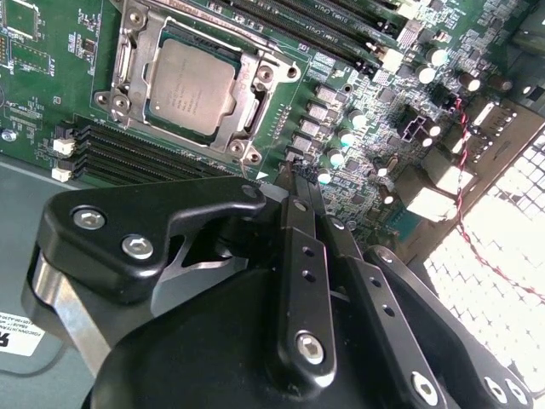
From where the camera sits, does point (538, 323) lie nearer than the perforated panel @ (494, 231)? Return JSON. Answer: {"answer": true}
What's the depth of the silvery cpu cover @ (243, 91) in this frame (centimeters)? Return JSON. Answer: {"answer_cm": 18.0}
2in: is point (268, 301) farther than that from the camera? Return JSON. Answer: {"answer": true}
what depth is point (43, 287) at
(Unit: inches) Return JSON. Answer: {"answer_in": 2.9}
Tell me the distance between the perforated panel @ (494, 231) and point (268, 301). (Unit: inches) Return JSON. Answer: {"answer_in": 5.6}
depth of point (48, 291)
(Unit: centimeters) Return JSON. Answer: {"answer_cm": 7.2}
